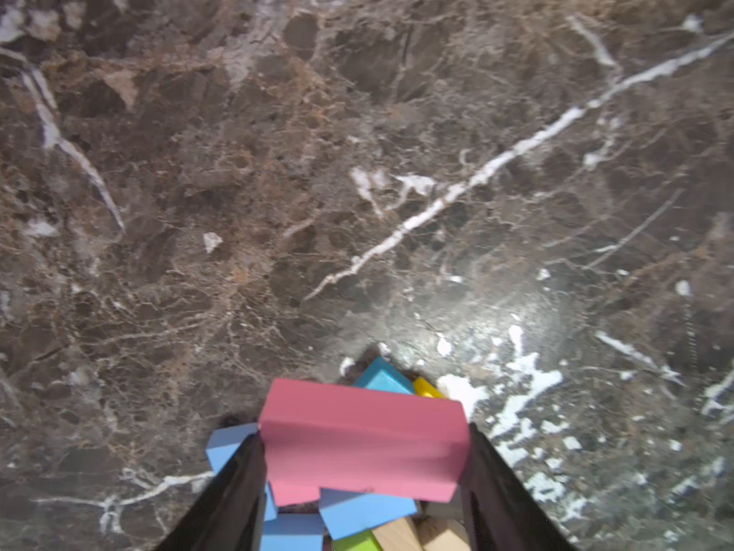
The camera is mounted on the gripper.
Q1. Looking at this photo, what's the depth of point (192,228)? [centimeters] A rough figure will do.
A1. 16 centimeters

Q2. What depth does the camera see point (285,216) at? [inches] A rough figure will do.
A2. 6 inches

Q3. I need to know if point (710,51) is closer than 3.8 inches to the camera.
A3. no

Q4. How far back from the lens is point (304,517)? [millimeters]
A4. 217 millimeters

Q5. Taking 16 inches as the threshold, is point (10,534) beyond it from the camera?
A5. no

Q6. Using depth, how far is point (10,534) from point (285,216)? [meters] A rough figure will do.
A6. 0.28 meters

